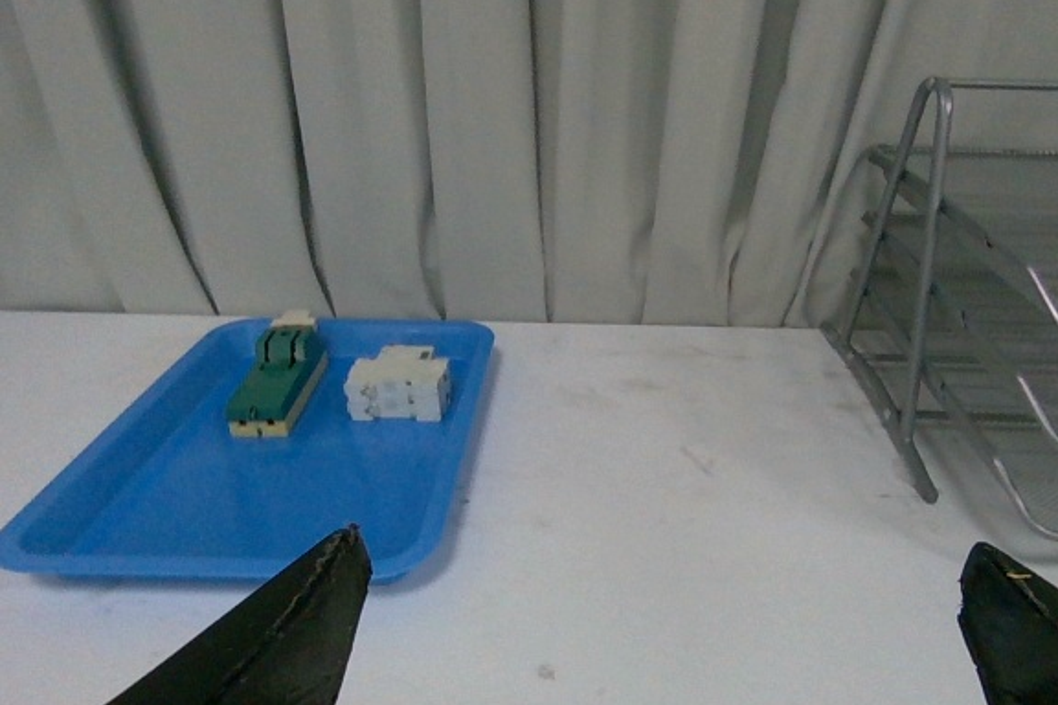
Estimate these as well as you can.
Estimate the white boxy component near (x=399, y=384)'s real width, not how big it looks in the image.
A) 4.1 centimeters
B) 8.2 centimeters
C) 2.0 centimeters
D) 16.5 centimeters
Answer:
B) 8.2 centimeters
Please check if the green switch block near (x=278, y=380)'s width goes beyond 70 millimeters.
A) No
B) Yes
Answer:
A) No
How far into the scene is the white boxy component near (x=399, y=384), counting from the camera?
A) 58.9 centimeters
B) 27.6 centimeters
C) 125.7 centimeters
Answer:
A) 58.9 centimeters
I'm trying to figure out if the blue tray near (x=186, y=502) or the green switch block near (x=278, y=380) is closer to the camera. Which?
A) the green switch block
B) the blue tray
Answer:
B) the blue tray
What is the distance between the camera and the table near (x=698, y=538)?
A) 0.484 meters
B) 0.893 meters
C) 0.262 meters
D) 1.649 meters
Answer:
A) 0.484 meters
